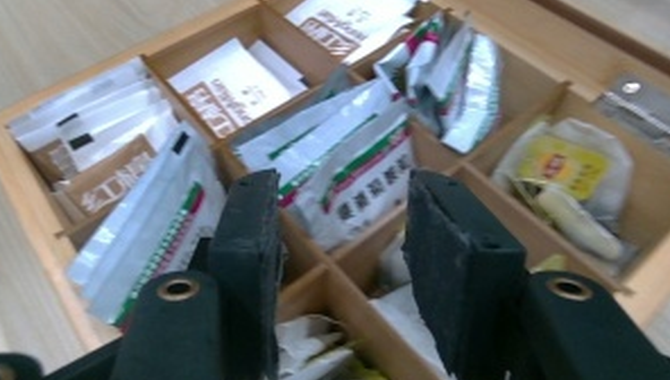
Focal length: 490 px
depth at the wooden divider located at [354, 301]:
167 mm.
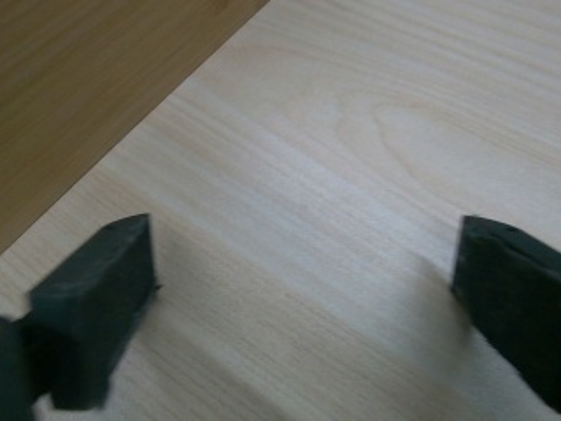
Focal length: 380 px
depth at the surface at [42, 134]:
97 mm.
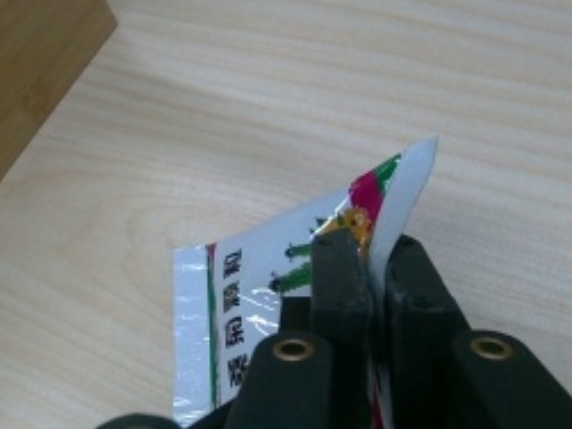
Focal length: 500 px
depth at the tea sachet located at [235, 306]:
110 mm.
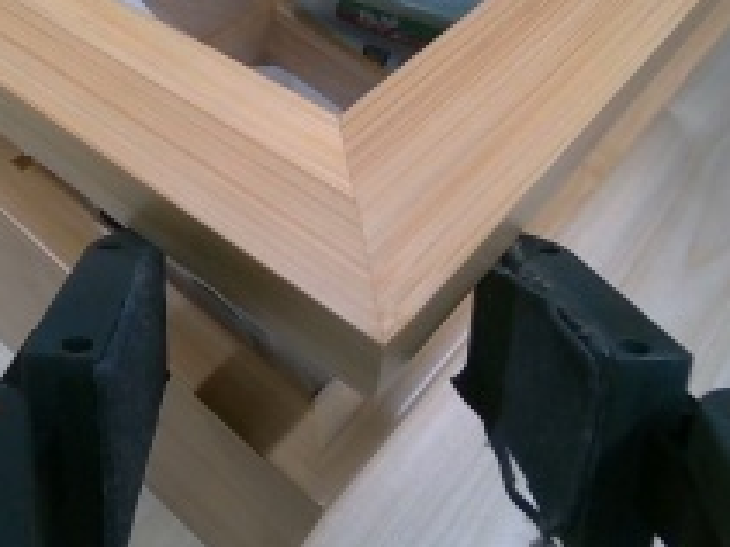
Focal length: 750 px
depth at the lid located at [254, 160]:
85 mm.
